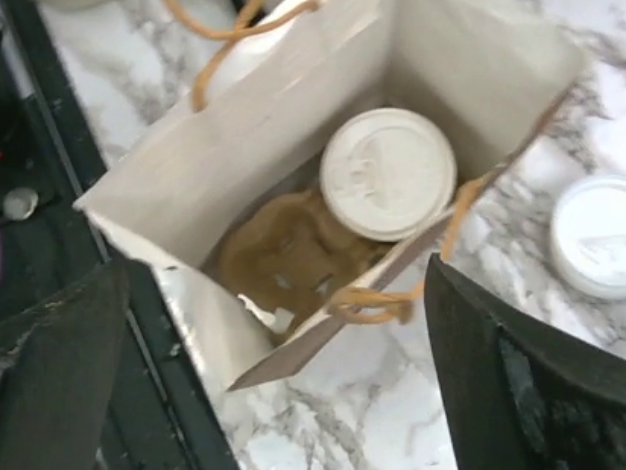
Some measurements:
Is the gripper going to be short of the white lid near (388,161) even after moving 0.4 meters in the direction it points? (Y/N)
N.

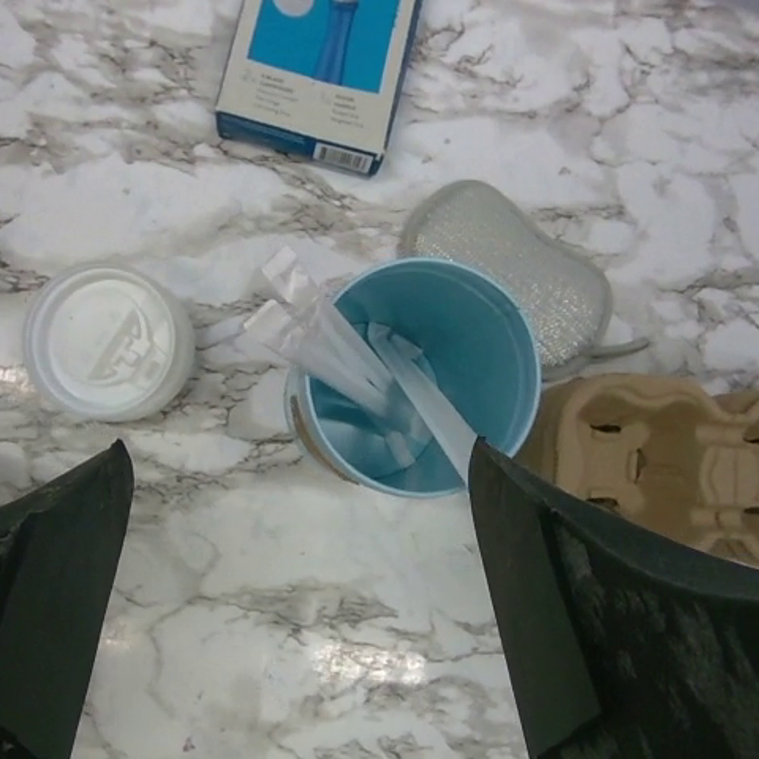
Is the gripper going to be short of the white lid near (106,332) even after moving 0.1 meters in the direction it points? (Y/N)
Y.

